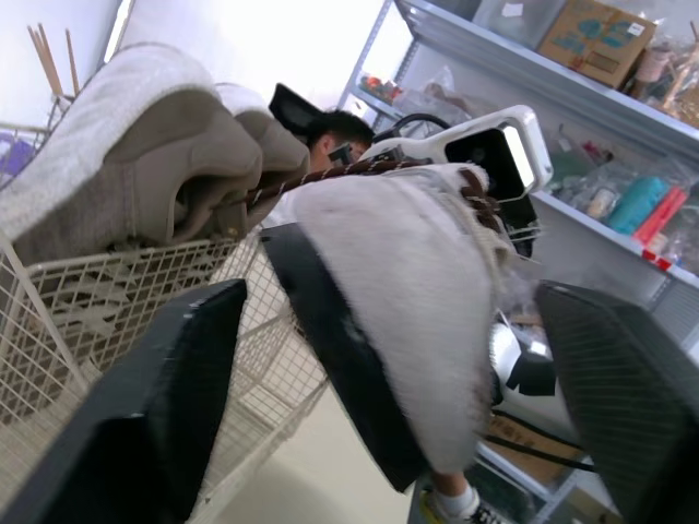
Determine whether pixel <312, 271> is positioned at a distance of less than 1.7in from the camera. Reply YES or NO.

NO.

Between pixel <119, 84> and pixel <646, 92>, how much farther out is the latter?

41.9in.

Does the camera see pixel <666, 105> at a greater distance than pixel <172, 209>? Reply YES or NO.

YES.

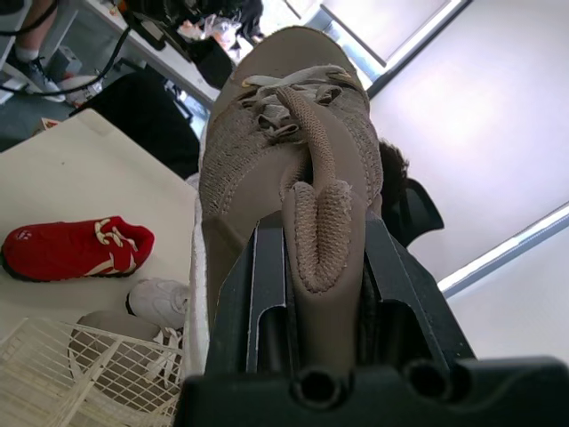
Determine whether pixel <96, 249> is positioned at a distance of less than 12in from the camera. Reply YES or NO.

NO.

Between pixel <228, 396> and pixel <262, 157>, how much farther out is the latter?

2.4in.

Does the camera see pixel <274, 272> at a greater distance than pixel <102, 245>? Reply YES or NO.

NO.

